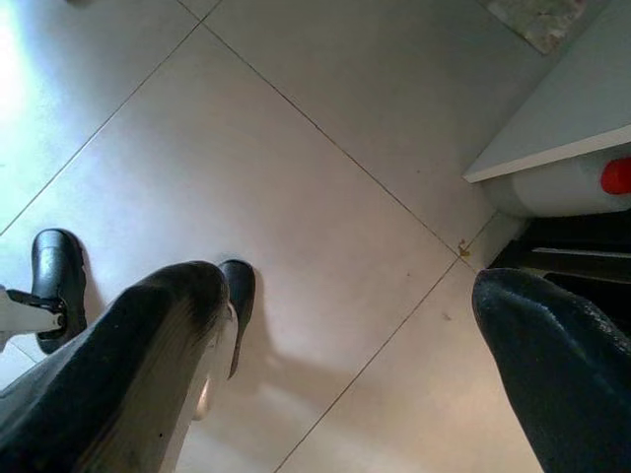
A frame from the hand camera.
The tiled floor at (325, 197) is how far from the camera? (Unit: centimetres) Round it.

around 64 centimetres

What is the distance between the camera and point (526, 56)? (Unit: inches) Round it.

around 26 inches

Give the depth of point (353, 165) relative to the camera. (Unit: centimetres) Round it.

around 64 centimetres

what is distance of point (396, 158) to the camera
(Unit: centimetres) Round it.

around 65 centimetres

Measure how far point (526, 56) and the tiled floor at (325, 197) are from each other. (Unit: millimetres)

around 405 millimetres

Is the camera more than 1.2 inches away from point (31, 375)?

yes

